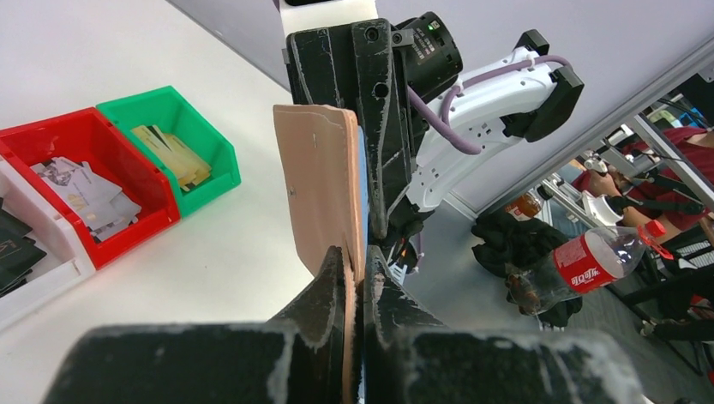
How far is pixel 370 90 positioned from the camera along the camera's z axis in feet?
0.659

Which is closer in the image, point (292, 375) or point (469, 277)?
point (292, 375)

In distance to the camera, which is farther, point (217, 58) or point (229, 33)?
point (229, 33)

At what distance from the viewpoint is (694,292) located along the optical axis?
3168 millimetres

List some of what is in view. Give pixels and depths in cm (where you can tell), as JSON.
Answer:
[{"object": "open card holder", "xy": [321, 184]}, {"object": "plastic bins", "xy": [210, 189], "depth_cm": 55.9}]

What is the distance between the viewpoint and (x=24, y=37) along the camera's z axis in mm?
582

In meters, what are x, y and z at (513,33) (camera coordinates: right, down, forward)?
(0.310, -0.332, 0.724)

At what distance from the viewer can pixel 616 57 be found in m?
0.697

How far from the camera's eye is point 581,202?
4.655 ft

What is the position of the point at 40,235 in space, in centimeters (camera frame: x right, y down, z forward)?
(-36.2, 3.8, 42.4)

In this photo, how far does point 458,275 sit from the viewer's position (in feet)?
2.657

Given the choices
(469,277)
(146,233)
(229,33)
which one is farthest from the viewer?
(229,33)

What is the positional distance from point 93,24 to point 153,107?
260 mm

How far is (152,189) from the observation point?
0.496m

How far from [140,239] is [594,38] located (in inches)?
32.90

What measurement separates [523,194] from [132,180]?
82.8cm

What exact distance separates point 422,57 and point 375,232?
0.549 feet

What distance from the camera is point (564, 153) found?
2.698 feet
